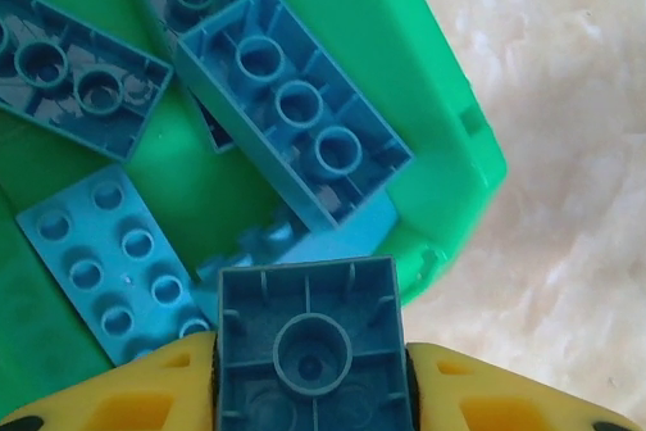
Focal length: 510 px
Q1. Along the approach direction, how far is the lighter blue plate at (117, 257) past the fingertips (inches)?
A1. 2.1 in

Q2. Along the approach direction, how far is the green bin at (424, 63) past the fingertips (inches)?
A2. 1.9 in

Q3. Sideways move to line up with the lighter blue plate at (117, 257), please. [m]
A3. left: 0.058 m

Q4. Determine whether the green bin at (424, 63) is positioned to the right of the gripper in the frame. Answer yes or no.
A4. yes

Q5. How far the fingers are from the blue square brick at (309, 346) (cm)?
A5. 1.2 cm

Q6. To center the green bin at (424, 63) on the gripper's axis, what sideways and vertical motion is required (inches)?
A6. right: 1.0 in / up: 1.8 in

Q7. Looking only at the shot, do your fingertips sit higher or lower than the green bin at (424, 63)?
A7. lower

